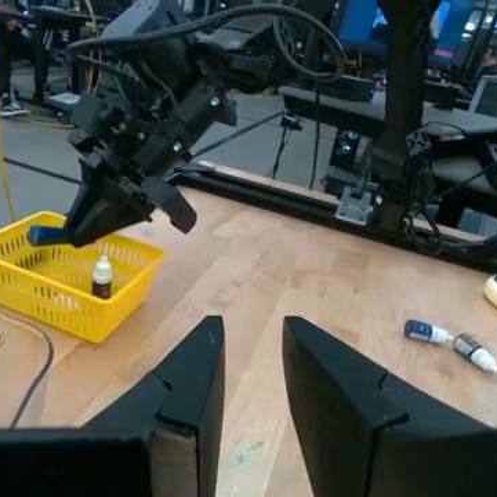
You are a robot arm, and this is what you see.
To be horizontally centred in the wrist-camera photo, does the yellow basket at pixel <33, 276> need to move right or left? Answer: Right.
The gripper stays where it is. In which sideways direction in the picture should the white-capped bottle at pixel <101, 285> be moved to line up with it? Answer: Right.
